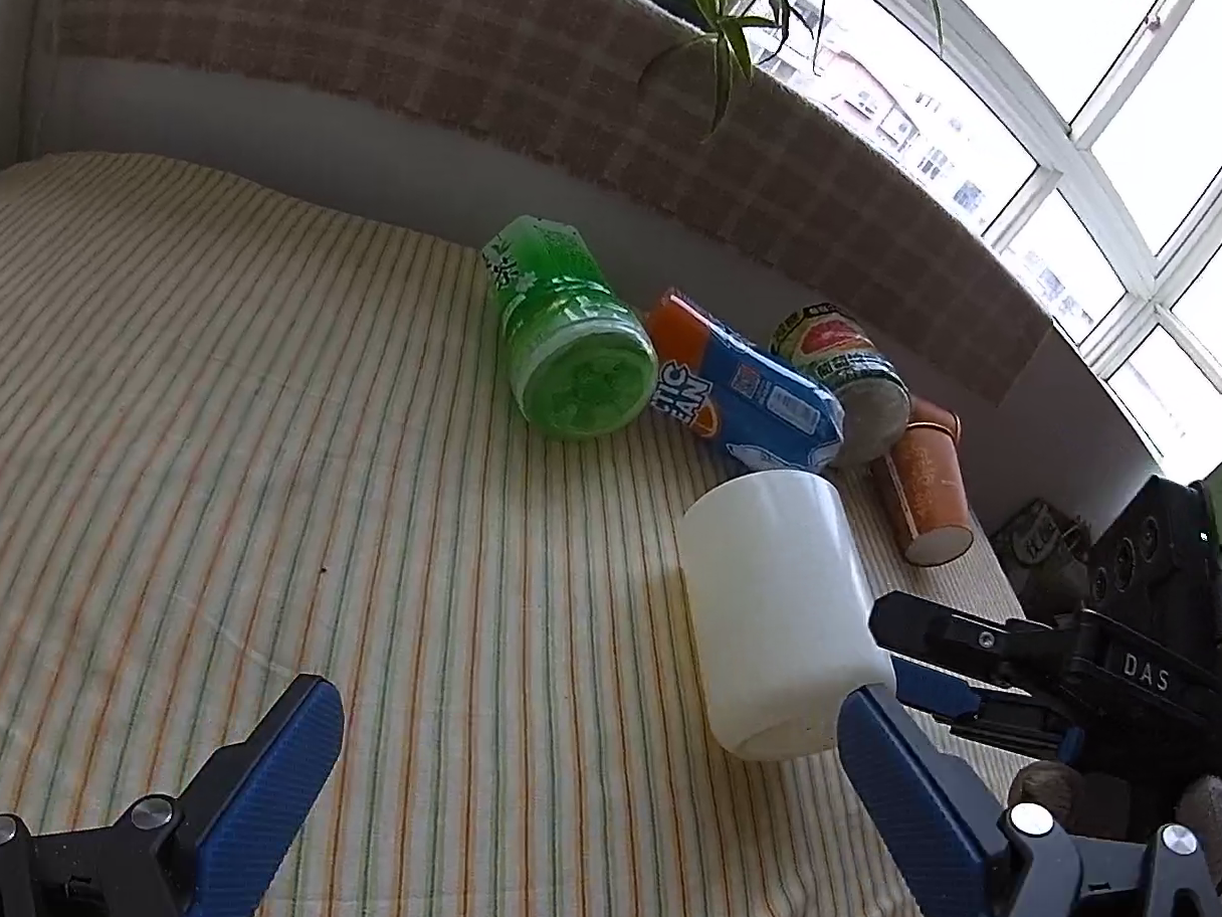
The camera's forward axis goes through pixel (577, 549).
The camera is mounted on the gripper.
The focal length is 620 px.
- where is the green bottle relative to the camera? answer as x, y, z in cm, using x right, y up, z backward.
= (-0.2, 6.6, -24.6)
